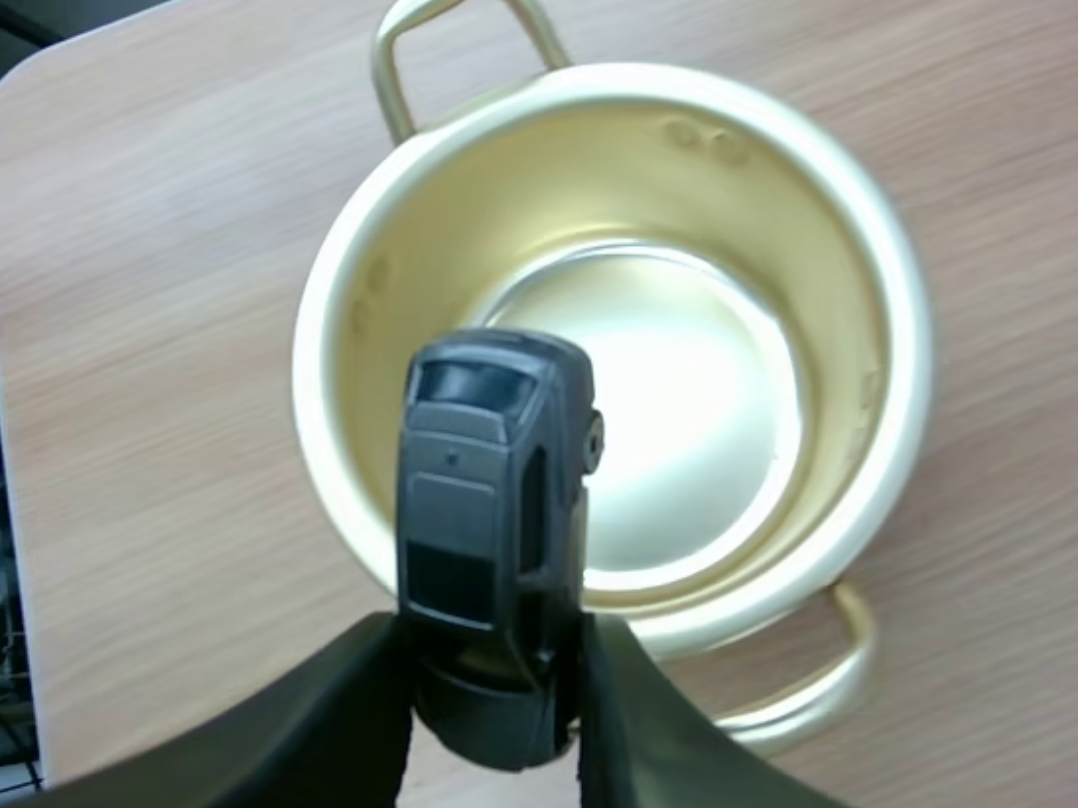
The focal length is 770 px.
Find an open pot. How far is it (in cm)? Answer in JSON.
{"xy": [773, 192], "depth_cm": 21.8}
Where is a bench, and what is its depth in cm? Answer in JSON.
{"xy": [1049, 606], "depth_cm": 22.9}
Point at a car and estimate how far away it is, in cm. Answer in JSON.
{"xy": [487, 546], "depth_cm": 10.1}
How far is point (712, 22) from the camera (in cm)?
29.5
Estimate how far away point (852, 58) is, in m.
0.284
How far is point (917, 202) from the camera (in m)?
0.266
